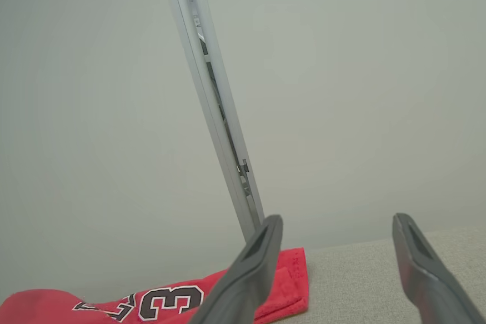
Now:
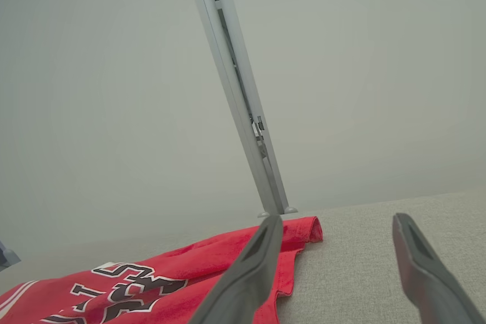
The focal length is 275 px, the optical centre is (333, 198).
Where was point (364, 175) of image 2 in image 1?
[346, 214]
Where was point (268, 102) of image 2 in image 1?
[253, 146]
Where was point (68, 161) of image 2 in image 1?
[49, 202]
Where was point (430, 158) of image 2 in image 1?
[408, 197]
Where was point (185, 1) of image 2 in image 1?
[176, 54]
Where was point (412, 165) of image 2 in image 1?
[392, 204]
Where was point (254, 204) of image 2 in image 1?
[237, 243]
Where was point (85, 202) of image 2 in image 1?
[63, 242]
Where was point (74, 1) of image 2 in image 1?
[67, 51]
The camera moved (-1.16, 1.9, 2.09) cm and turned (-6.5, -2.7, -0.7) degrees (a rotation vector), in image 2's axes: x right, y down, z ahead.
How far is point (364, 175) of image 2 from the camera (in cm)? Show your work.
Same point in image 1: (346, 214)
Lens distortion: small
Without the rotation = (346, 214) rotated by (6.5, 2.7, 0.7) degrees = (359, 183)
Parallax in y = 183 - 175 = 8 px, too small to triangulate
Estimated depth ≈ 72.7 cm
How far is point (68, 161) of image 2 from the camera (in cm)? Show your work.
Same point in image 1: (49, 202)
Lens distortion: too large to triangulate
Estimated depth ≈ 74.3 cm
